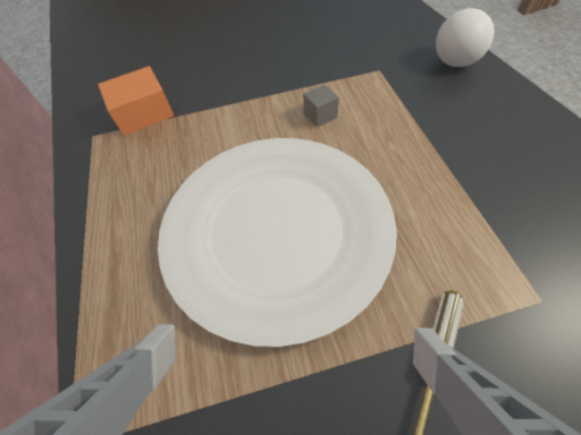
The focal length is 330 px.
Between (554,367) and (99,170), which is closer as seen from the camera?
(554,367)

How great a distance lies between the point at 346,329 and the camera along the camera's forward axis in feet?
0.906

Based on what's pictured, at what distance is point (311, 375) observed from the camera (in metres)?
0.261

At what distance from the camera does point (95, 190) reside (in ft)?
1.223

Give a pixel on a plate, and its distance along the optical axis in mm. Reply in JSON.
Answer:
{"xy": [277, 241], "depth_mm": 319}

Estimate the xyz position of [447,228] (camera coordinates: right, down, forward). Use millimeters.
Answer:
(152, 10, 320)

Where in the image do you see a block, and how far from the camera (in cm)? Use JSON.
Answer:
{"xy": [320, 105], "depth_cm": 38.0}

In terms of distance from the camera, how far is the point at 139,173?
0.382m

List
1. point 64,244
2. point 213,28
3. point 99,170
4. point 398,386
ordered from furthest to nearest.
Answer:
1. point 213,28
2. point 99,170
3. point 64,244
4. point 398,386

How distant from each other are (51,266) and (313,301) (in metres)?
0.848

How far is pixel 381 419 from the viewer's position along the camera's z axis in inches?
9.54

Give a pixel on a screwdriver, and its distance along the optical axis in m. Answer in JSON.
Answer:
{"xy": [447, 333], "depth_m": 0.254}

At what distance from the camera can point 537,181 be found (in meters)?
0.345

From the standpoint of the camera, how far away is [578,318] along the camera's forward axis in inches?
10.67

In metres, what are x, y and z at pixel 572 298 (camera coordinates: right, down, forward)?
(0.238, 0.069, 0.280)

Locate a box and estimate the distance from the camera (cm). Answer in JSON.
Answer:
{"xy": [135, 100], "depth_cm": 39.1}

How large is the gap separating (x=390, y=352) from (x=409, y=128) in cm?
25.8

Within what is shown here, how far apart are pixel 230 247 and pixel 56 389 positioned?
66.8cm

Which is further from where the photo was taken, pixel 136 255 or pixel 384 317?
pixel 136 255

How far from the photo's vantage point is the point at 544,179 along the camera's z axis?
34.6 cm

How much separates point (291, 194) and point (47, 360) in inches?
27.91

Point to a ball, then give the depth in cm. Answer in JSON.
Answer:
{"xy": [464, 37], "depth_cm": 40.3}
